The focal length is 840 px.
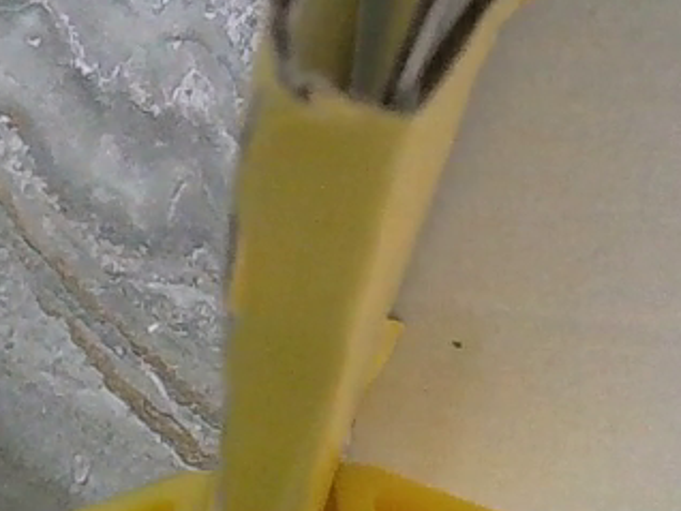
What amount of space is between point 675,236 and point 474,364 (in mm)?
25

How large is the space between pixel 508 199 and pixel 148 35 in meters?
0.068

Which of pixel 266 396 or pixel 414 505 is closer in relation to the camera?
pixel 266 396

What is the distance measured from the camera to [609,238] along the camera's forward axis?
0.086 m

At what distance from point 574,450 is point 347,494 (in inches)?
1.41

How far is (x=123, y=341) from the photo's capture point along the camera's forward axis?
0.119 meters

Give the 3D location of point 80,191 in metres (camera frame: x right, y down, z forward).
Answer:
(-0.037, -0.009, 0.115)

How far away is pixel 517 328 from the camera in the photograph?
0.303 feet

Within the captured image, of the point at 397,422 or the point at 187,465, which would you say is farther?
the point at 187,465

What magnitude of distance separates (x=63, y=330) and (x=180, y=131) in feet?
0.117

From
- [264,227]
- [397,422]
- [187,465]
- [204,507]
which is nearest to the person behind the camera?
[264,227]

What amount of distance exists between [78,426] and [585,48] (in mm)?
81

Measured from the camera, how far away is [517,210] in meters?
0.083

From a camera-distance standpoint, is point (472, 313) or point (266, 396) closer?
point (266, 396)

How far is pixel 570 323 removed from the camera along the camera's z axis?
0.093 m

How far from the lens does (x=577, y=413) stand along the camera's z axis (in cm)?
10.2

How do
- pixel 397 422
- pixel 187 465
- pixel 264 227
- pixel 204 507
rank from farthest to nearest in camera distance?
pixel 187 465 > pixel 397 422 > pixel 204 507 > pixel 264 227

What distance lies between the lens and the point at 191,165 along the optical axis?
129 millimetres

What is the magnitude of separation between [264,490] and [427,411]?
42 mm

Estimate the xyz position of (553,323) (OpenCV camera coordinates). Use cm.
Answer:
(2.2, 0.7, 9.2)

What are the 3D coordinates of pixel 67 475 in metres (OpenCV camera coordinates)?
(-0.037, 0.030, 0.113)

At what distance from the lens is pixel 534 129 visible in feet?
0.254

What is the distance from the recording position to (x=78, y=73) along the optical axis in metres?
0.116
